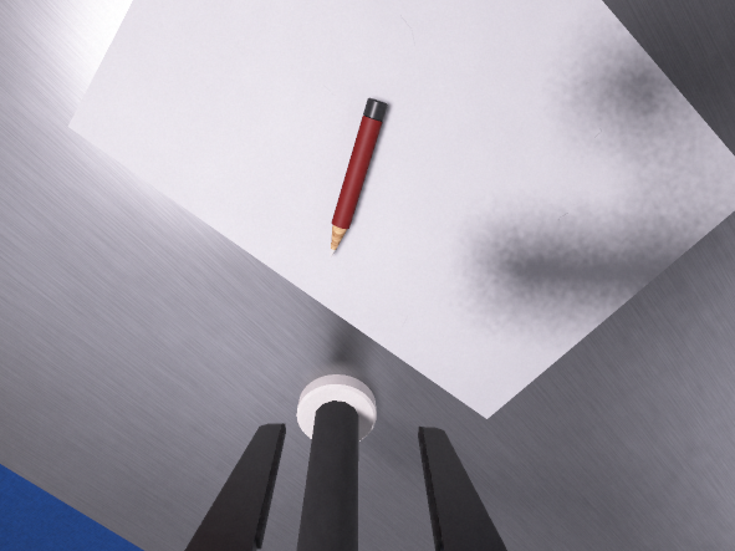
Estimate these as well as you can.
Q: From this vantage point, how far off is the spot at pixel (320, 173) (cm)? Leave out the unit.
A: 41.1
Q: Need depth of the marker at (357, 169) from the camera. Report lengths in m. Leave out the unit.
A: 0.393
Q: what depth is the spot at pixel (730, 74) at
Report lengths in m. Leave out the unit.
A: 0.383
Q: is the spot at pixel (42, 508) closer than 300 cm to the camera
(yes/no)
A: yes
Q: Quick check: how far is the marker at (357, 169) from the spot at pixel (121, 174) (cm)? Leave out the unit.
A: 21.7
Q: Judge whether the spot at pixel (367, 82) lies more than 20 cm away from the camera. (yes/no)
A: yes
